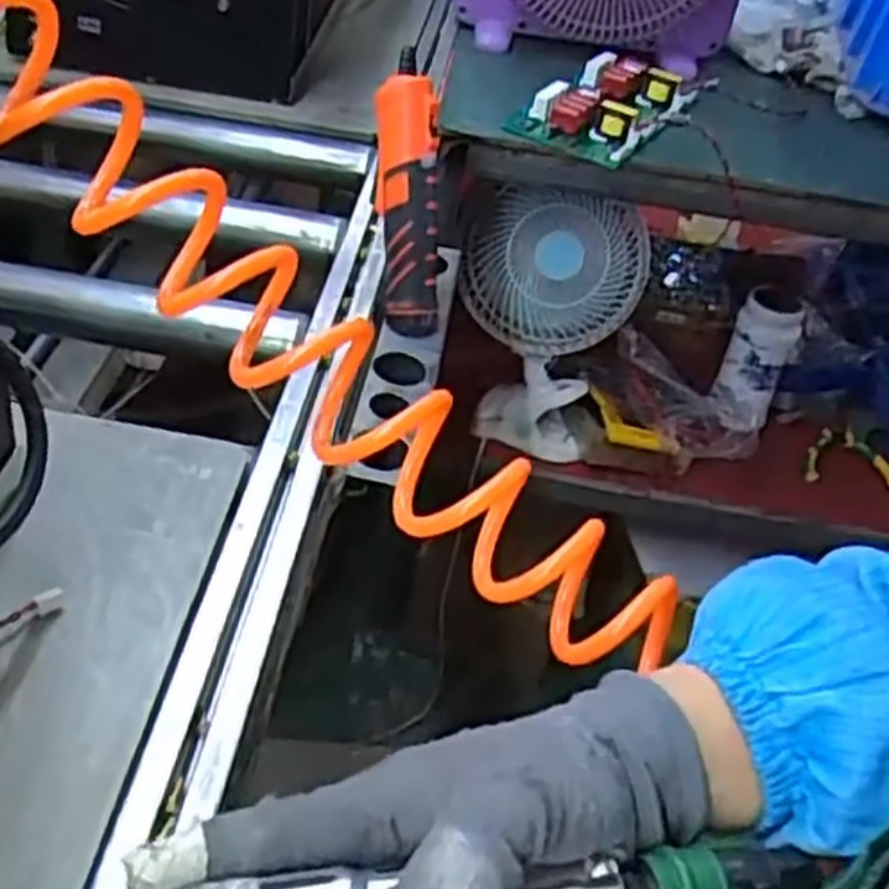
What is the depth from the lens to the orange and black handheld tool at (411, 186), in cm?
75.9
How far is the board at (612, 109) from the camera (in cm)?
98.5
